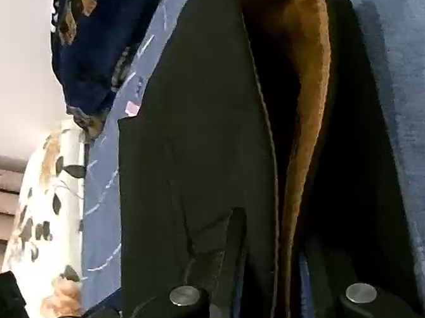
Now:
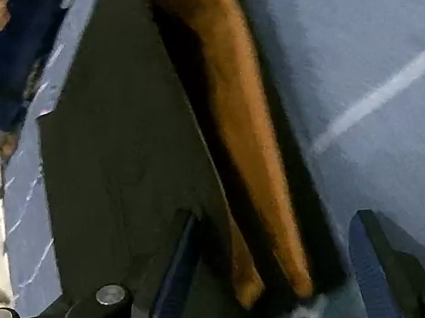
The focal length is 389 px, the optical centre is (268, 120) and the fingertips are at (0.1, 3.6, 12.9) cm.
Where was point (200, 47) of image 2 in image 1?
[299, 79]
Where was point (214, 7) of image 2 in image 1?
[318, 43]
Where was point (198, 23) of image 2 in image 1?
[298, 56]
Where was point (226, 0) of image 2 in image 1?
[332, 36]
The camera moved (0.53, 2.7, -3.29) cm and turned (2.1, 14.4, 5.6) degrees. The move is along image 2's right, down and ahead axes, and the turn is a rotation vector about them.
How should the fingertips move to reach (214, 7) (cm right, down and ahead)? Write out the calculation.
Match in image 1: (318, 43)
Lens distortion: small
Without the rotation = (318, 43) rotated by (-2.1, -14.4, -5.6) degrees = (213, 58)
Disparity in y = 58 − 7 = 51 px
Pixels from centre = 58 − 120 = -62 px
Depth = (focal length × move down − pixels from centre × move ahead) / disparity = (389 × 2.7 − (-62) × (-3.29)) / 51 = (1050.3 − 203.98) / 51 = 846.32 / 51 = 16.6 cm
Right of the camera ≈ -2.4 cm
Down from the camera ≈ -5.0 cm
From the fingertips = (right, down, depth) − fingertips = (-2.4, -5.0, 16.6) − (0.1, 3.6, 12.9) = (-2.5, -8.6, 3.7) cm
Between the fingers? no
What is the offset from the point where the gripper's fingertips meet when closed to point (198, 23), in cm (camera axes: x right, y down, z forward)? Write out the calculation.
Match in image 1: (298, 56)
Lens distortion: small
Without the rotation = (298, 56) rotated by (-2.1, -14.4, -5.6) degrees = (194, 72)
Disparity in y = 72 − 23 = 49 px
Pixels from centre = 72 − 120 = -48 px
Depth = (focal length × move down − pixels from centre × move ahead) / disparity = (389 × 2.7 − (-48) × (-3.29)) / 49 = (1050.3 − 157.92) / 49 = 892.38 / 49 = 18.2 cm
Right of the camera ≈ -3.4 cm
Down from the camera ≈ -4.7 cm
From the fingertips = (right, down, depth) − fingertips = (-3.4, -4.7, 18.2) − (0.1, 3.6, 12.9) = (-3.5, -8.3, 5.3) cm
Between the fingers? no
